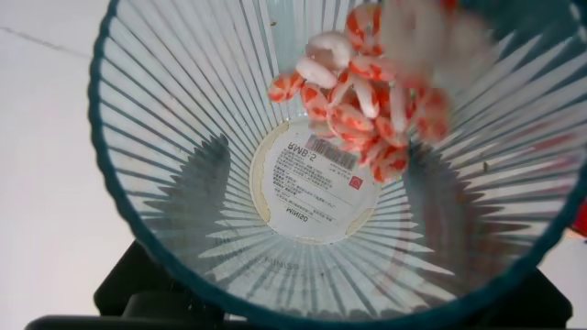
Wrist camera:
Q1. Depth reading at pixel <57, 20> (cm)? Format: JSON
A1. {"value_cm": 18.4}

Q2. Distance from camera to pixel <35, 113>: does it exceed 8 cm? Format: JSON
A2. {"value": true}

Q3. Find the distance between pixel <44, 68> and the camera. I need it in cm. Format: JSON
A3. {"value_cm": 18.5}

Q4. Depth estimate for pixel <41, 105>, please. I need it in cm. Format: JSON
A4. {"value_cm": 18.6}

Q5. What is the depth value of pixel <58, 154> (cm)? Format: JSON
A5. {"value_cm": 18.9}

